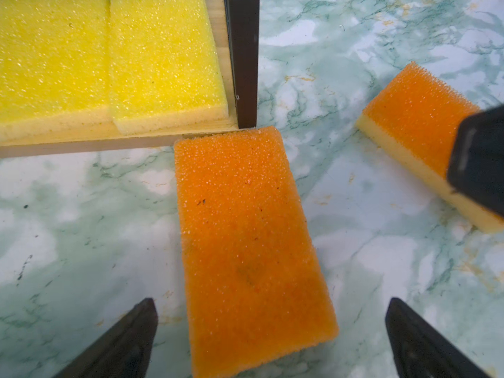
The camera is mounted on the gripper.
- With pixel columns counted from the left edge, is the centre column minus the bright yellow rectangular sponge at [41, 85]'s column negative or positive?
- Positive.
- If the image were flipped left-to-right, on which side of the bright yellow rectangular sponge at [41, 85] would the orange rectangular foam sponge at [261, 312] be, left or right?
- Left.
